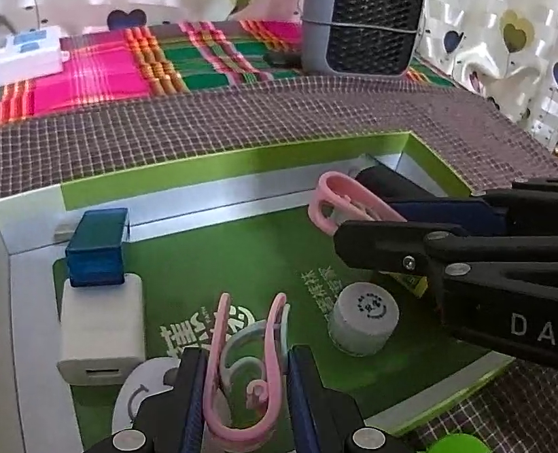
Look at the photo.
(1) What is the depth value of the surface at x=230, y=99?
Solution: 31.2cm
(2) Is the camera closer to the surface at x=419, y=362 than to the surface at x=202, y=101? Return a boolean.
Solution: True
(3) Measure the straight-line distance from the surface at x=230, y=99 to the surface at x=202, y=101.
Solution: 2.2cm
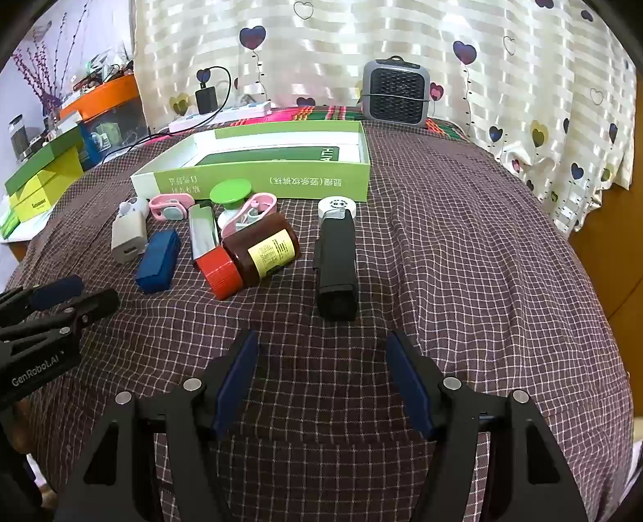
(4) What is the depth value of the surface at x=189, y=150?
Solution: 29.5cm
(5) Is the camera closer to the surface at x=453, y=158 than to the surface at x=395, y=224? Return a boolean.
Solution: False
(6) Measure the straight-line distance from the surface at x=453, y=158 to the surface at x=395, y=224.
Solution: 21.7cm
